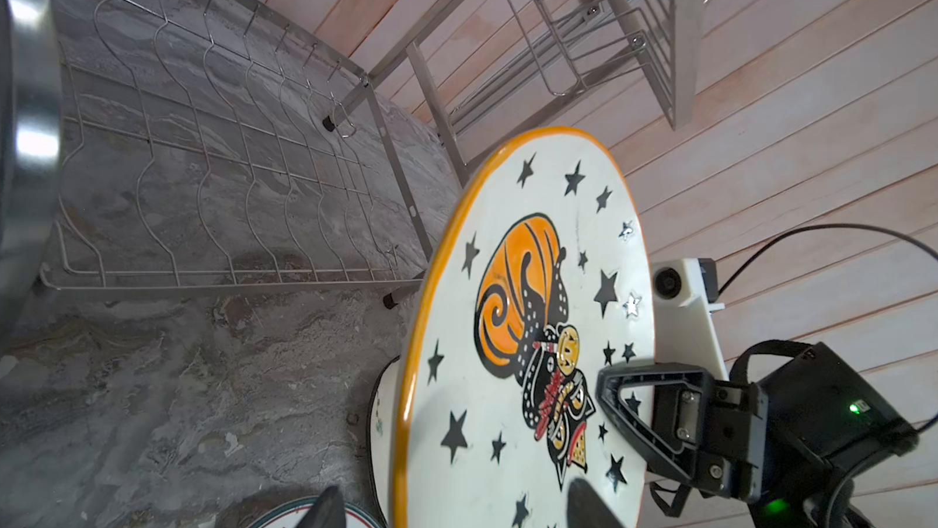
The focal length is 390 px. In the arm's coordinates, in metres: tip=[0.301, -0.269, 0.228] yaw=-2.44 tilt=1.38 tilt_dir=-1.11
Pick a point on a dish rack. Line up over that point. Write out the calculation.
Dish rack: at (28, 129)
Where the gripper would land: (409, 513)
Gap right in the image ≈ -0.119 m
Gap up in the image ≈ 0.079 m
Image right, in the arm's axes = (cos(yaw), sin(yaw)) = (cos(-2.44), sin(-2.44)) = (-0.764, -0.645)
Image up, in the arm's axes = (-sin(yaw), cos(yaw)) = (0.645, -0.764)
Move = gap right * image right + gap up * image up = -0.119 * (-0.764, -0.645) + 0.079 * (0.645, -0.764) = (0.142, 0.016) m
Goal = tip + move = (0.301, -0.269) + (0.142, 0.016) = (0.443, -0.253) m
Length of the move = sqrt(0.142^2 + 0.016^2) = 0.143 m
Lined up already (within 0.02 m)? 0.143 >= 0.02, so no
